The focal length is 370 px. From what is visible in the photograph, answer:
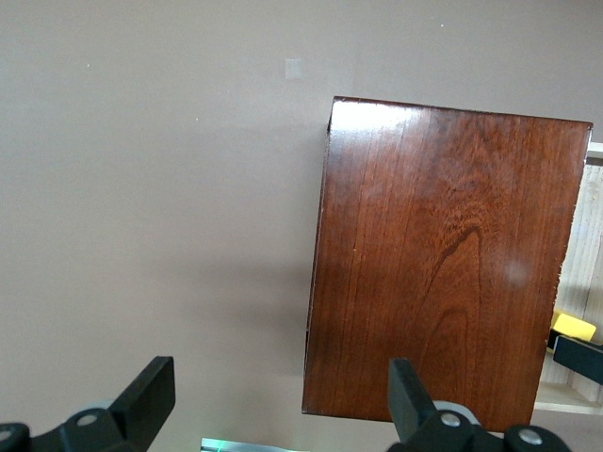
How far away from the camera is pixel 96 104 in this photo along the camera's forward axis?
0.562 m

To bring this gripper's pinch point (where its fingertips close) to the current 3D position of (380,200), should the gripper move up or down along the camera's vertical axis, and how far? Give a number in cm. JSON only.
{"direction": "up", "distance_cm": 9.3}

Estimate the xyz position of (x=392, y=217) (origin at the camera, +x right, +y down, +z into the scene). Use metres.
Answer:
(0.089, -0.013, 0.371)

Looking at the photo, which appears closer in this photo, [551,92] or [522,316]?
[522,316]

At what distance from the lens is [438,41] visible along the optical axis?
21.28 inches

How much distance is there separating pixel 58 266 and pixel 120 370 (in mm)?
204

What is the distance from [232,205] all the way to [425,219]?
1.047 feet

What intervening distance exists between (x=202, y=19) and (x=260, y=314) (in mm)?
465

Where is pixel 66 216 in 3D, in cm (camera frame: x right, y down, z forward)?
(-38.7, -2.3, 58.8)

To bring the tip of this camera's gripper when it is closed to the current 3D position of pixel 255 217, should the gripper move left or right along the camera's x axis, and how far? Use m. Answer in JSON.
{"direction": "left", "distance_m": 0.067}

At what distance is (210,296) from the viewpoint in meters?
0.603

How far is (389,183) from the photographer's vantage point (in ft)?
1.200

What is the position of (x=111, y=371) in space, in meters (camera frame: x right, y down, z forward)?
(-0.333, 0.244, 0.626)

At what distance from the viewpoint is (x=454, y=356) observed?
0.392m

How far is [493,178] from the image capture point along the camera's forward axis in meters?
0.364

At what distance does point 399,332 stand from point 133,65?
21.14 inches

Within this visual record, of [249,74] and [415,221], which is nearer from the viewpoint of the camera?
[415,221]

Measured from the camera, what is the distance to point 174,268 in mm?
598

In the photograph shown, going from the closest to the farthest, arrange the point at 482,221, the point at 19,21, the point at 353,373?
the point at 482,221 < the point at 353,373 < the point at 19,21

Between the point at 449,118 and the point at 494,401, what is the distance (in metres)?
0.309

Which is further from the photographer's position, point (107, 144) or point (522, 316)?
point (107, 144)

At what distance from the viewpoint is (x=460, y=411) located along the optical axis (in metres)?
0.333

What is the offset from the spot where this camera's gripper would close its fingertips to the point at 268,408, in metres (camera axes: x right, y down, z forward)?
(-0.053, 0.247, 0.465)

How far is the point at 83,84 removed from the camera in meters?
0.557

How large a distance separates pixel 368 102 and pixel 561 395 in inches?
17.18

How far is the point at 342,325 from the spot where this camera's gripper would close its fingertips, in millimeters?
232

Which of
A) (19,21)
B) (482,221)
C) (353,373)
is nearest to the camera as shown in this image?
(482,221)
